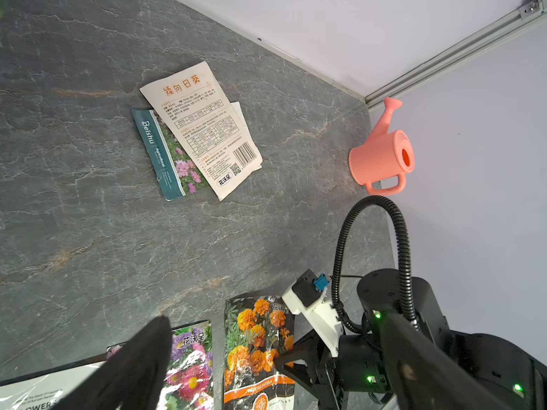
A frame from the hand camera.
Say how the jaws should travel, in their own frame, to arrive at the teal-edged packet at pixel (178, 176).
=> left: 124 mm, then down: 33 mm, then forward: 232 mm
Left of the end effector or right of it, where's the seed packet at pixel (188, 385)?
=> left
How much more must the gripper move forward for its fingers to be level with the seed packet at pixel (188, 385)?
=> around 93 mm
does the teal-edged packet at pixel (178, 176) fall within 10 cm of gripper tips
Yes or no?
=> no
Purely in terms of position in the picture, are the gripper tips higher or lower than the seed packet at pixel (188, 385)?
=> higher
